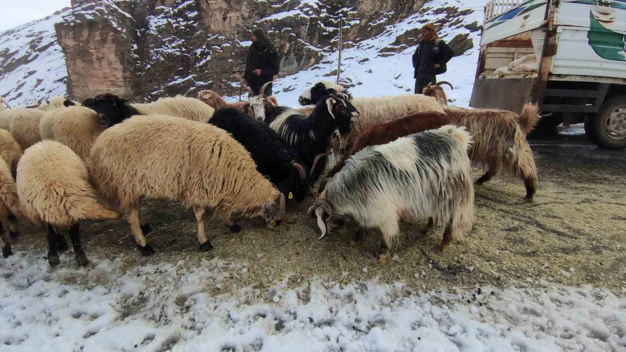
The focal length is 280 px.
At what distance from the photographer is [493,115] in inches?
163

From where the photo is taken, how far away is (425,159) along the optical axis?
2.79 meters

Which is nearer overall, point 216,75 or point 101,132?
point 101,132

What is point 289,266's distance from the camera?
2904mm

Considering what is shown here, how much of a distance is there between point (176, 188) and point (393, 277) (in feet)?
7.83

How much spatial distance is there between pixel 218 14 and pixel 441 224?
2567 cm

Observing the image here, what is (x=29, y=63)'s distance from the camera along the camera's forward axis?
31.6 meters

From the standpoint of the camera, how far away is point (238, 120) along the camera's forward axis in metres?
4.11

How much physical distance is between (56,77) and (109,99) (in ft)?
102

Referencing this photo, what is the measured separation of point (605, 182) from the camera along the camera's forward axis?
15.2 ft

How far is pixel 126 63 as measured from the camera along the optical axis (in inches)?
827

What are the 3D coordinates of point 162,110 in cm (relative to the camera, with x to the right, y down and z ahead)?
(-288, -125, 536)

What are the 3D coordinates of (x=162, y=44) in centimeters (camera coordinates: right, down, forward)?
(-1225, -1075, 2289)

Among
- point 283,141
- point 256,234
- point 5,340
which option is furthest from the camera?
point 283,141

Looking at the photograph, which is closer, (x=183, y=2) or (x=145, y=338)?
(x=145, y=338)

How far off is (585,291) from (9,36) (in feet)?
216

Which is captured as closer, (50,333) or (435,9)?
(50,333)

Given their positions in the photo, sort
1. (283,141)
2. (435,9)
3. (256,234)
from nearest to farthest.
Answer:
(256,234) < (283,141) < (435,9)

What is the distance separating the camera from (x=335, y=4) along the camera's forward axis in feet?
81.2

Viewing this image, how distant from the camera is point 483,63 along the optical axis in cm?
784

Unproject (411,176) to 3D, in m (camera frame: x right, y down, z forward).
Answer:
(0.96, 0.01, 2.73)

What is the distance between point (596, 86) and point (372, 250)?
7.08 metres

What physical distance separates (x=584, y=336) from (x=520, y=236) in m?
1.39
